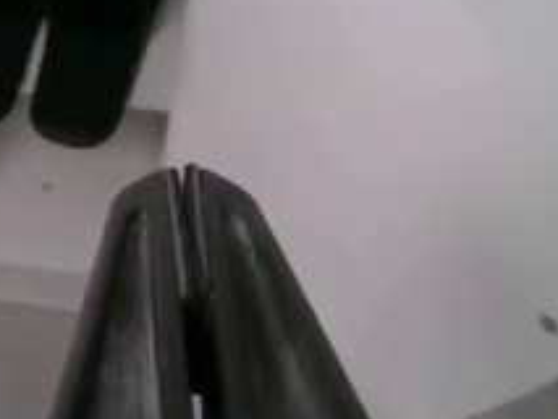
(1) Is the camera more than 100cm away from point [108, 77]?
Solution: No
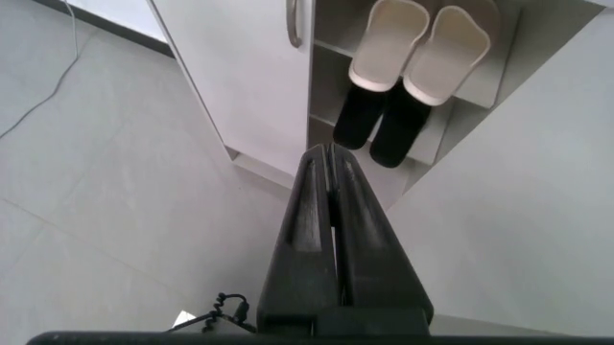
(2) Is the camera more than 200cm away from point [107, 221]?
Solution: No
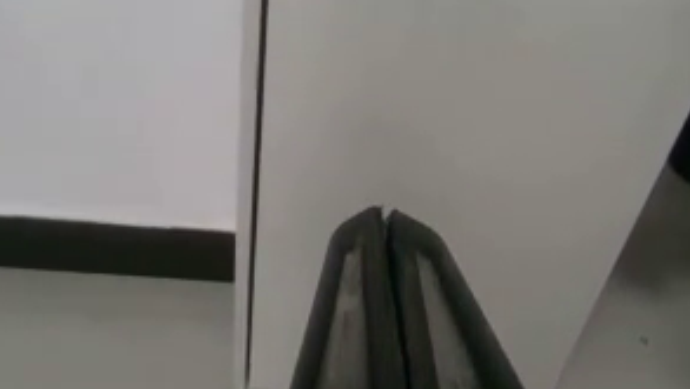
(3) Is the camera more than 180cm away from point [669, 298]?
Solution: No
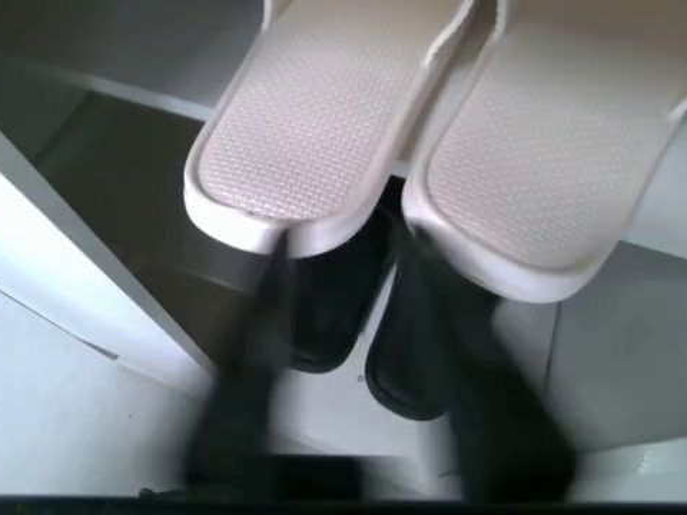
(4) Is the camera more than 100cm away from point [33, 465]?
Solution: No
